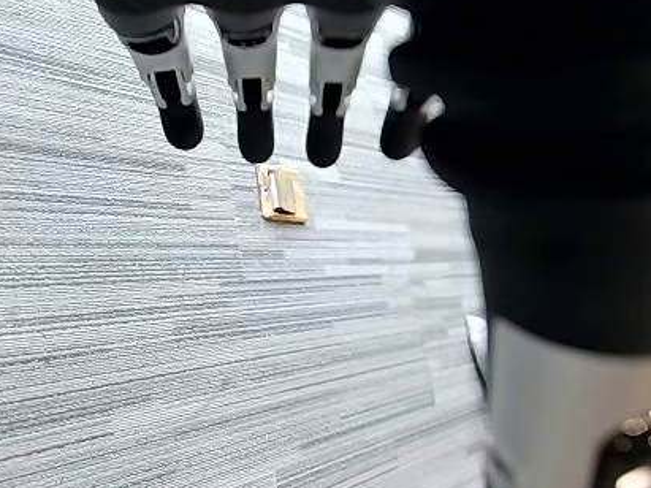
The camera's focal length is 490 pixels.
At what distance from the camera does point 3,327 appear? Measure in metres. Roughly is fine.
0.58 m.

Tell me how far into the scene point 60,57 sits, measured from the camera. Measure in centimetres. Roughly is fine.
68 cm.

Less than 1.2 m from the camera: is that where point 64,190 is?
Yes.

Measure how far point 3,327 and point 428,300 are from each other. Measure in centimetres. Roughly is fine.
80 cm.

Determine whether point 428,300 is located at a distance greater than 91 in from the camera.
No.

